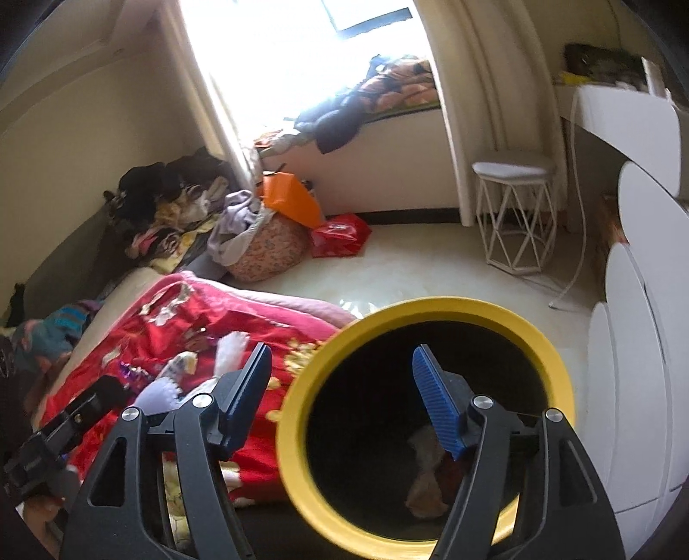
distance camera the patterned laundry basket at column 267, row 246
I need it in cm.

151.2 cm

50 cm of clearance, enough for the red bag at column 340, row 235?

Yes

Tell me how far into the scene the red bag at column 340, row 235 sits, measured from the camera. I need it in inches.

59.5 in

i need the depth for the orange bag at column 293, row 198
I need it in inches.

59.5 in

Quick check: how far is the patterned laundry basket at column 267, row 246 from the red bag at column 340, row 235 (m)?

0.436 m

